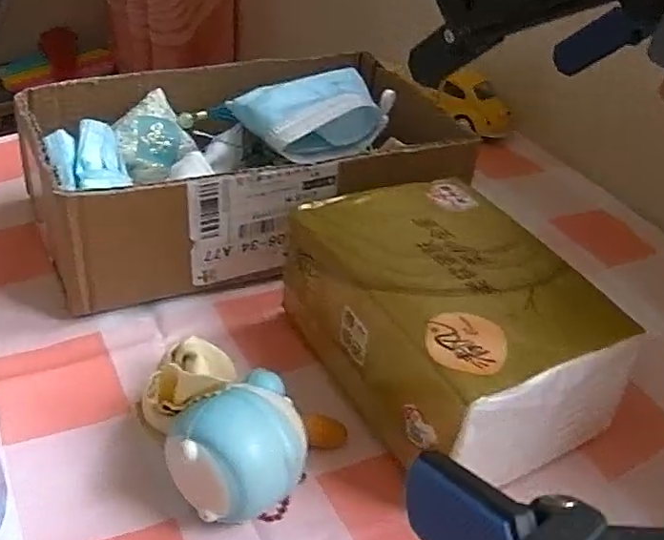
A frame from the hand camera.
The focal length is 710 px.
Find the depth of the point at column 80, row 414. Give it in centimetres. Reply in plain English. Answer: The distance between the lens and the point at column 80, row 414 is 27.8 cm.
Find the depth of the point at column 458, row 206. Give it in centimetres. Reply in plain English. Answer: The distance between the lens and the point at column 458, row 206 is 32.4 cm.
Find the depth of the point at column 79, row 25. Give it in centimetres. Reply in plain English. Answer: The distance between the lens and the point at column 79, row 25 is 121.6 cm.
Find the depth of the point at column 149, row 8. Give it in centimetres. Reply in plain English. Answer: The distance between the lens and the point at column 149, row 8 is 86.8 cm.
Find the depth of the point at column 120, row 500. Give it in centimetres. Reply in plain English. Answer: The distance between the lens and the point at column 120, row 500 is 24.5 cm.
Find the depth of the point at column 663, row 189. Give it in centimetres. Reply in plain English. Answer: The distance between the lens and the point at column 663, row 189 is 44.8 cm.
